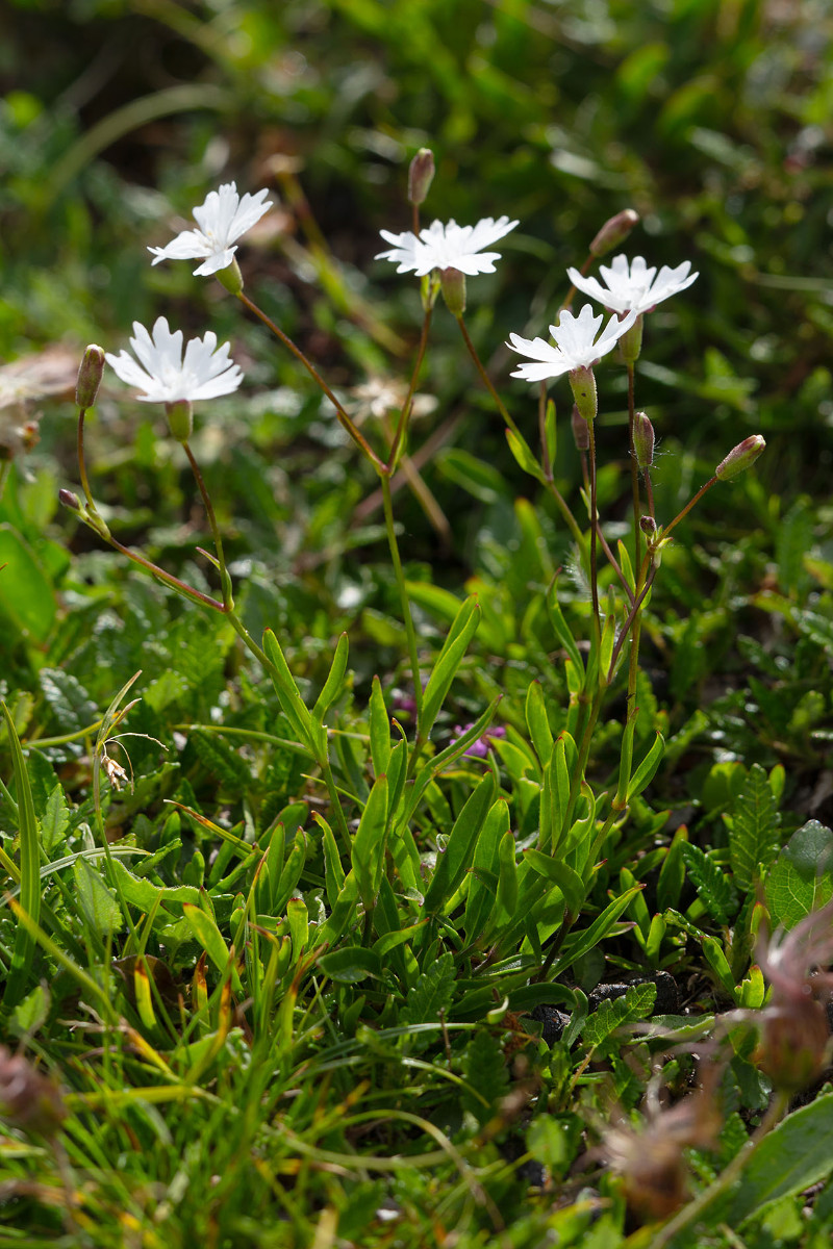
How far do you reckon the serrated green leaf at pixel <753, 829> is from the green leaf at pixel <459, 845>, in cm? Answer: 4 cm
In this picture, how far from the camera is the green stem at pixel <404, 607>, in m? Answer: It's about 0.21 m away.
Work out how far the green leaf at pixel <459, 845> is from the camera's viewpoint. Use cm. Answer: The green leaf at pixel <459, 845> sits about 21 cm away.
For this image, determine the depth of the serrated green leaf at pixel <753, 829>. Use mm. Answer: I'd say 221 mm.
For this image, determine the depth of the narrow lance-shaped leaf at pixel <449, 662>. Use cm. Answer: The depth is 21 cm.
